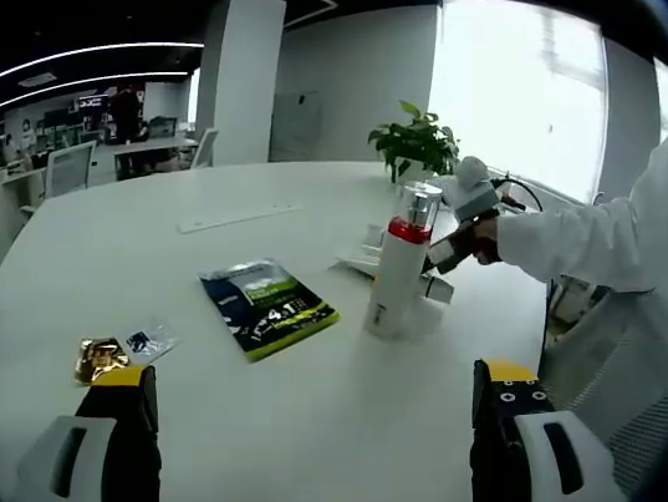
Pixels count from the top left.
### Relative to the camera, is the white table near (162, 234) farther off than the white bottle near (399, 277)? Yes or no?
yes

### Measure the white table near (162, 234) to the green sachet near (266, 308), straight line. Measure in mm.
~287 mm

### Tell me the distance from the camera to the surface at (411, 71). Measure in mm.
~2226 mm

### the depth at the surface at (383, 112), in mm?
~2598 mm

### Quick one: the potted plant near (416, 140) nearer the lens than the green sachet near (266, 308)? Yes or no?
no

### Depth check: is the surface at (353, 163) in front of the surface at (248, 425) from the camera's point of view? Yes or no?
no

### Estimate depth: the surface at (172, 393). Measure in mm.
~173 mm

